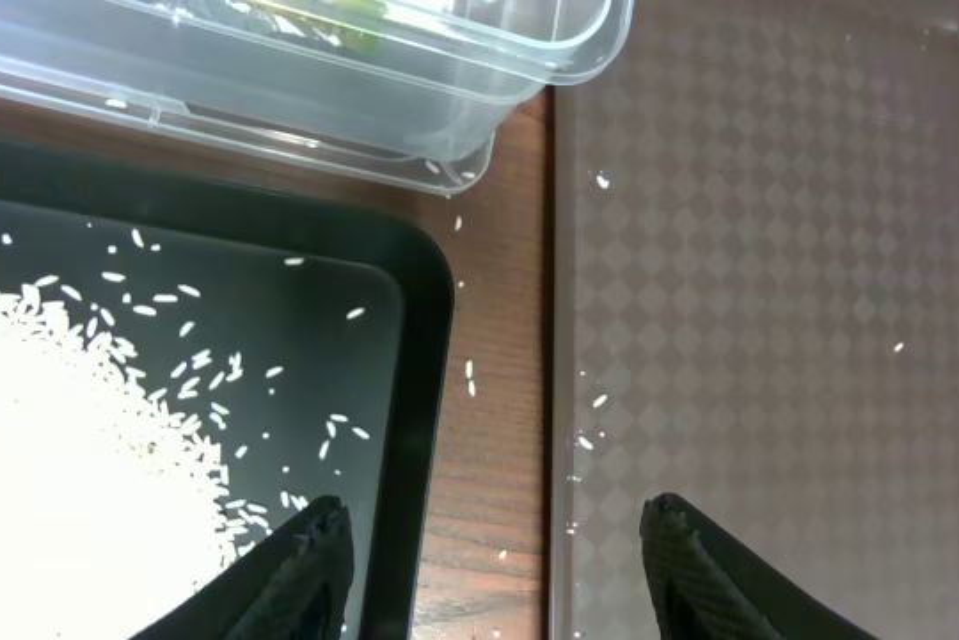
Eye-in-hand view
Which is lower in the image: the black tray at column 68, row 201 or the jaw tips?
the jaw tips

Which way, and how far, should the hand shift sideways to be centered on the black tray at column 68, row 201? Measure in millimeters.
left 139 millimeters

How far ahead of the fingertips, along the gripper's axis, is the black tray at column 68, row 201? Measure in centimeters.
11.5 centimeters

